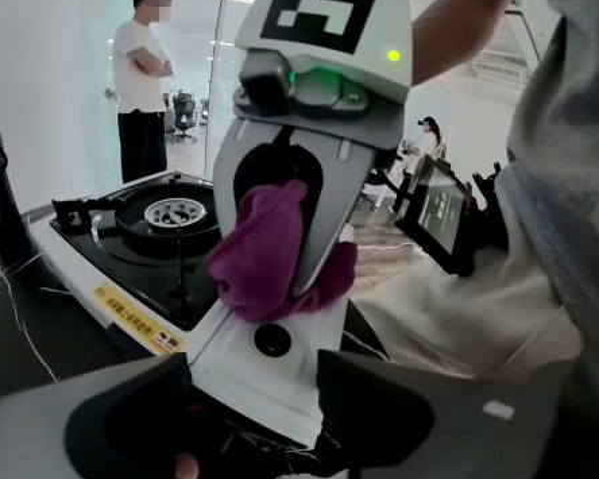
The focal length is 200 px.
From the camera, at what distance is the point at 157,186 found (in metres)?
0.22

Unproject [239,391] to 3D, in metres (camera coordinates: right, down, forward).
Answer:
(-0.027, 0.077, 0.083)

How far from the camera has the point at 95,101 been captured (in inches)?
33.92

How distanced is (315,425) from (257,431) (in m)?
0.03

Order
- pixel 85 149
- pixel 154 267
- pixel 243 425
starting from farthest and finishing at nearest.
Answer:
pixel 85 149, pixel 154 267, pixel 243 425

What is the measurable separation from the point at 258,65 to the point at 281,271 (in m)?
0.13

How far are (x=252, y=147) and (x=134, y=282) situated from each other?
0.419 feet

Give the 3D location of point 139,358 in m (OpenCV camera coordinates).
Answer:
(-0.084, 0.065, 0.078)

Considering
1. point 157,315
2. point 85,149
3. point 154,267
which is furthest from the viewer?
point 85,149

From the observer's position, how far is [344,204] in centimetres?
12.8

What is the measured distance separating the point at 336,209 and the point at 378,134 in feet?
0.18

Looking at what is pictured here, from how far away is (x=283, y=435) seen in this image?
0.239 feet

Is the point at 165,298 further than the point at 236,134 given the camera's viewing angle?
No

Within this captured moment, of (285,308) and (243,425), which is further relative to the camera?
(285,308)

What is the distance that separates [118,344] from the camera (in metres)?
0.08

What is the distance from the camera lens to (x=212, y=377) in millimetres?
85

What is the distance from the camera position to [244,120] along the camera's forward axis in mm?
133

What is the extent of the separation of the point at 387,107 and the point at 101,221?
26.6 centimetres

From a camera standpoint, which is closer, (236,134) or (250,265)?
(250,265)

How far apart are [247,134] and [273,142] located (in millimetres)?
20

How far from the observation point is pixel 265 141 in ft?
0.43

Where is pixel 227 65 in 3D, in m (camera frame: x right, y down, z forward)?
(-0.766, -2.168, 1.984)

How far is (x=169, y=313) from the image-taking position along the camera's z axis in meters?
0.10
